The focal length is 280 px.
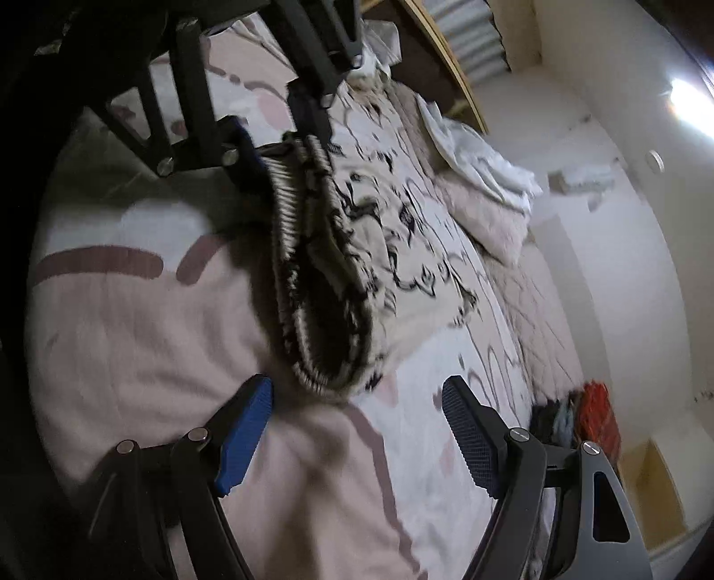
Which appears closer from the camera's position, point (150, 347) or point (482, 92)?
point (150, 347)

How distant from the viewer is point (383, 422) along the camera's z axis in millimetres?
157

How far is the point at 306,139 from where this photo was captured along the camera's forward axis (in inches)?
4.56

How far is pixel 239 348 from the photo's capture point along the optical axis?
10.6 centimetres

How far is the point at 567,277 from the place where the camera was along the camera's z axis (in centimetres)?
103.9

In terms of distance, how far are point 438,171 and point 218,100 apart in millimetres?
718

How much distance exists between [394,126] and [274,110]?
1.963ft

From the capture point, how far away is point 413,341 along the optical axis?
8.83 inches

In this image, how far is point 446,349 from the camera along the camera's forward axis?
0.29 m

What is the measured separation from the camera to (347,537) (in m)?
0.10

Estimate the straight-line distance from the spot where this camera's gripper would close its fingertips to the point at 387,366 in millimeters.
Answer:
56

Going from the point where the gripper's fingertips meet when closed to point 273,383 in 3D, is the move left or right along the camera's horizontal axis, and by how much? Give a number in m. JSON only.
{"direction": "left", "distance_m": 0.038}

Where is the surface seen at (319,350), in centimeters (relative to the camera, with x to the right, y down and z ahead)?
(-1.7, 2.0, 11.9)

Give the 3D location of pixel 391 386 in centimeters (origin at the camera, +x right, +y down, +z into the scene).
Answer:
(2.2, 5.4, 17.9)

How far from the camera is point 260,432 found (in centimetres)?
9.2

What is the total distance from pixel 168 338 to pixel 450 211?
78.0 centimetres

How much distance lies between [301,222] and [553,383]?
936 mm

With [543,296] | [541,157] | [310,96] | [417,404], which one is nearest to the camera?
[310,96]

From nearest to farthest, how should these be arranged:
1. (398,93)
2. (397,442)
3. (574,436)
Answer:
(397,442)
(574,436)
(398,93)

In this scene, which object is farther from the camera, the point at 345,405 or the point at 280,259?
the point at 345,405

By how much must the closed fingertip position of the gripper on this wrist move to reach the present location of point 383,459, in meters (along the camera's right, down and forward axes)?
(0.013, 0.053, 0.012)

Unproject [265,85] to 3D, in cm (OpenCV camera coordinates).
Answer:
(-9.0, -21.3, 19.0)

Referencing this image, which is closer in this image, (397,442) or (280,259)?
(280,259)

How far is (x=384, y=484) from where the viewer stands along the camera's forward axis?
0.432ft

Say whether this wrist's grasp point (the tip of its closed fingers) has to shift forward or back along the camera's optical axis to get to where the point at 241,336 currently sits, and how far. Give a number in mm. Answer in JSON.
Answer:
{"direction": "back", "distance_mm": 21}

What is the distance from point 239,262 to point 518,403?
658mm
